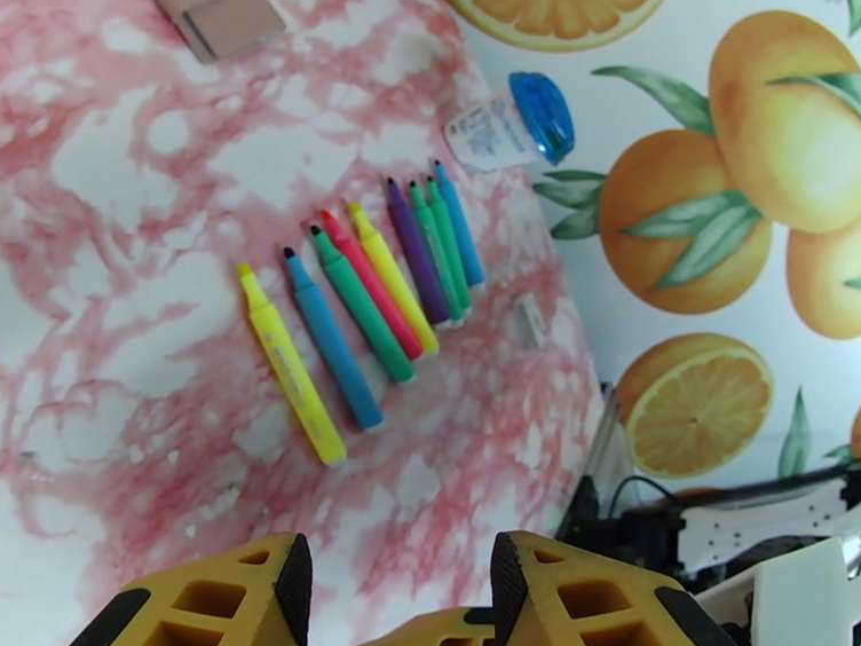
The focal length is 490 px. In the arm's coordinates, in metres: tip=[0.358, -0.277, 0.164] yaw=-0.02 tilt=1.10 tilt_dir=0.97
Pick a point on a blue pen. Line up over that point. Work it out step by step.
Blue pen: pixel (311, 302)
Spot straight below the gripper: (153, 501)
Gap right in the picture ≈ 0.079 m
Gap up in the picture ≈ 0.119 m
Picture right, in the arm's axes = (cos(yaw), sin(yaw)) = (cos(-0.02), sin(-0.02)) = (1.000, -0.020)
Picture up, in the arm's axes = (-sin(yaw), cos(yaw)) = (0.020, 1.000)
Move = gap right × picture right + gap up × picture up = 0.079 × (1.000, -0.020) + 0.119 × (0.020, 1.000) = (0.081, 0.117) m
Target = tip + move = (0.358, -0.277) + (0.081, 0.117) = (0.439, -0.160) m
Distance to move = √(0.081² + 0.117²) = 0.142 m
Already lined up (within 0.02 m)? 0.142 ≥ 0.02, so no
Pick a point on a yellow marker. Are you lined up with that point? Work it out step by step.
Yellow marker: pixel (292, 376)
Spot straight below the gripper: (153, 501)
Gap right in the picture ≈ 0.070 m
Gap up in the picture ≈ 0.073 m
Picture right, in the arm's axes = (cos(yaw), sin(yaw)) = (cos(-0.02), sin(-0.02)) = (1.000, -0.020)
Picture up, in the arm's axes = (-sin(yaw), cos(yaw)) = (0.020, 1.000)
Move = gap right × picture right + gap up × picture up = 0.070 × (1.000, -0.020) + 0.073 × (0.020, 1.000) = (0.071, 0.072) m
Target = tip + move = (0.358, -0.277) + (0.071, 0.072) = (0.429, -0.205) m
Distance to move = √(0.071² + 0.072²) = 0.101 m
Lined up (within 0.02 m)? 0.101 ≥ 0.02, so no
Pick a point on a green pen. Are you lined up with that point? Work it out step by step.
Green pen: pixel (349, 289)
Spot straight below the gripper: (153, 501)
Gap right in the picture ≈ 0.108 m
Gap up in the picture ≈ 0.137 m
Picture right, in the arm's axes = (cos(yaw), sin(yaw)) = (cos(-0.02), sin(-0.02)) = (1.000, -0.020)
Picture up, in the arm's axes = (-sin(yaw), cos(yaw)) = (0.020, 1.000)
Move = gap right × picture right + gap up × picture up = 0.108 × (1.000, -0.020) + 0.137 × (0.020, 1.000) = (0.111, 0.135) m
Target = tip + move = (0.358, -0.277) + (0.111, 0.135) = (0.469, -0.142) m
Distance to move = √(0.111² + 0.135²) = 0.175 m
Lined up (within 0.02 m)? 0.175 ≥ 0.02, so no
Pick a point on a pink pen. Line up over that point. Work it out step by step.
Pink pen: pixel (347, 245)
Spot straight below the gripper: (153, 501)
Gap right in the picture ≈ 0.103 m
Gap up in the picture ≈ 0.165 m
Picture right, in the arm's axes = (cos(yaw), sin(yaw)) = (cos(-0.02), sin(-0.02)) = (1.000, -0.020)
Picture up, in the arm's axes = (-sin(yaw), cos(yaw)) = (0.020, 1.000)
Move = gap right × picture right + gap up × picture up = 0.103 × (1.000, -0.020) + 0.165 × (0.020, 1.000) = (0.106, 0.163) m
Target = tip + move = (0.358, -0.277) + (0.106, 0.163) = (0.464, -0.114) m
Distance to move = √(0.106² + 0.163²) = 0.194 m
Already lined up (within 0.02 m)? 0.194 ≥ 0.02, so no
